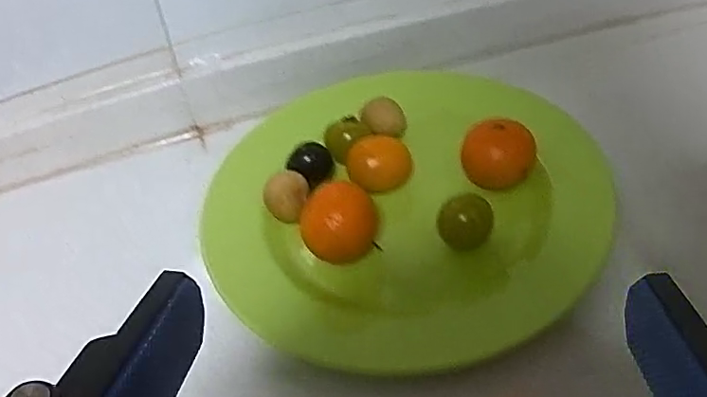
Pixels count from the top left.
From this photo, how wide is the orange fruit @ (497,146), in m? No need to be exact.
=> 0.04 meters.
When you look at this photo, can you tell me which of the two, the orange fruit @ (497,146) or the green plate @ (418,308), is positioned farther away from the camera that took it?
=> The orange fruit.
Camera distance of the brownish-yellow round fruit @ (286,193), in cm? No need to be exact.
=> 29 centimeters.
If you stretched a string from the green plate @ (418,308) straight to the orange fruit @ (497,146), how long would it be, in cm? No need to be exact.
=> 9 centimeters.
